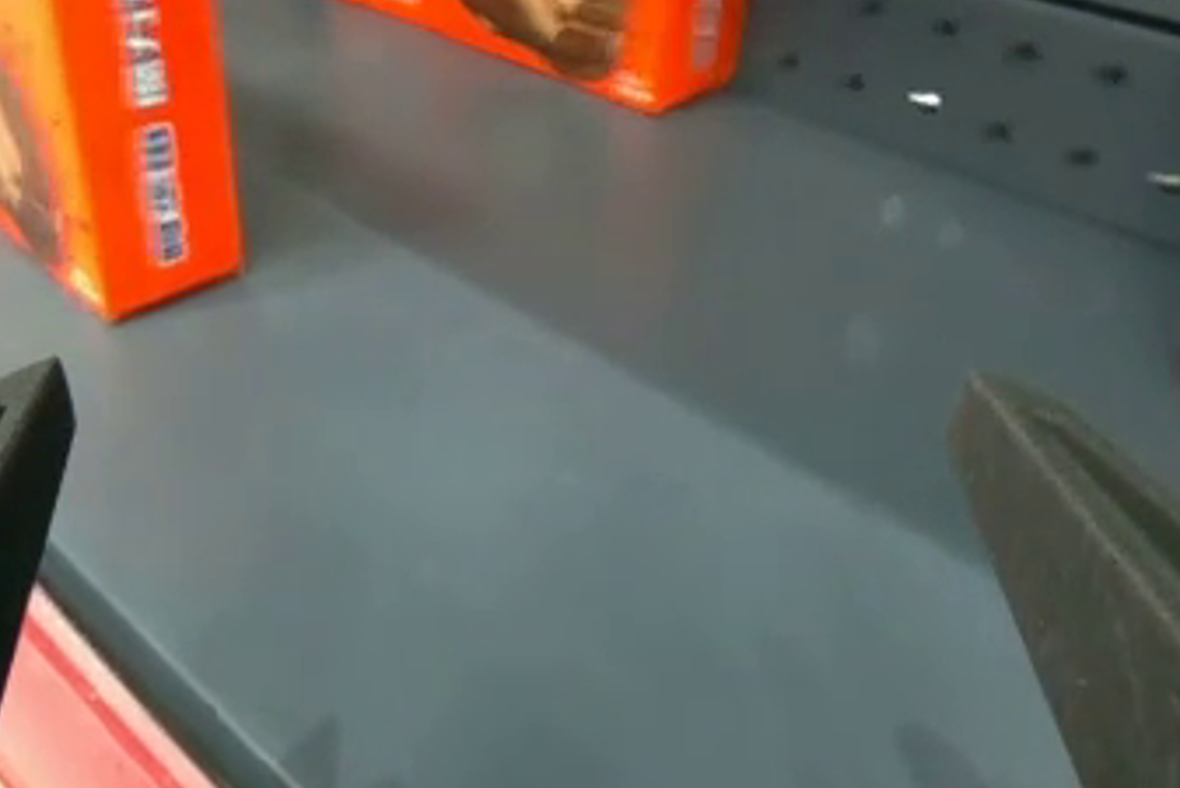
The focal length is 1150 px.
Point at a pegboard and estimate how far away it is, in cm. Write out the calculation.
Position in the image: (1108, 117)
Opposite edges: (1001, 183), (1048, 4)
Apparent size = sqrt((1048 - 1001)^2 + (183 - 4)^2) = 185 px
Actual size: about 5.6 cm
Depth = focal length * actual size / apparent size = 1150 * 5.6 / 185 = 34.8 cm
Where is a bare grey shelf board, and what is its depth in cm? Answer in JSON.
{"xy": [523, 565], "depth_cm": 26.4}
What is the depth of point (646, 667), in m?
0.24
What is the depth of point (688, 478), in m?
0.28
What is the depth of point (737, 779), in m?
0.23
